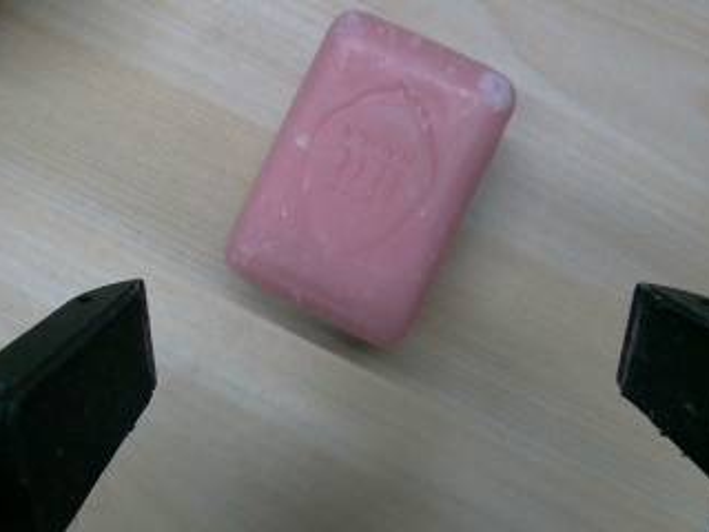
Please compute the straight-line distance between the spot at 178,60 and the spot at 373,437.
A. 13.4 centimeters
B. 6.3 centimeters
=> A
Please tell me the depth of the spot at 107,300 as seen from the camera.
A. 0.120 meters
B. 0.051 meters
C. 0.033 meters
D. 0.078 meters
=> D
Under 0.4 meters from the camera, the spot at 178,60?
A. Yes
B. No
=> A
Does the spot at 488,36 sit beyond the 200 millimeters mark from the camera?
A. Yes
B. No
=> B
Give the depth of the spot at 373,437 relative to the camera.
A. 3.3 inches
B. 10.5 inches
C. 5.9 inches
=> C
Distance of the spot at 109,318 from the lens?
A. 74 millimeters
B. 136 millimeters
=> A
